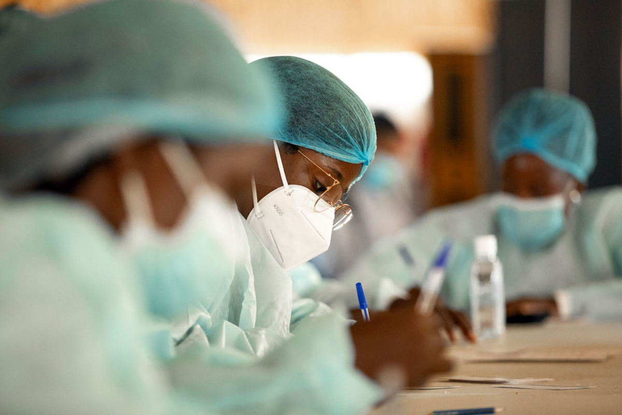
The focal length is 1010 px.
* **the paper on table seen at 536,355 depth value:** 4.7 feet
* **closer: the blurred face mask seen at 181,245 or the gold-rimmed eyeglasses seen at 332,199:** the blurred face mask
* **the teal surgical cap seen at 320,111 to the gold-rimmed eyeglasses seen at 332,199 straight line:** 0.4 feet
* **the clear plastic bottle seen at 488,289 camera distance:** 6.2 feet
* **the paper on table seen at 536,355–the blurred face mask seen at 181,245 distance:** 2.2 feet
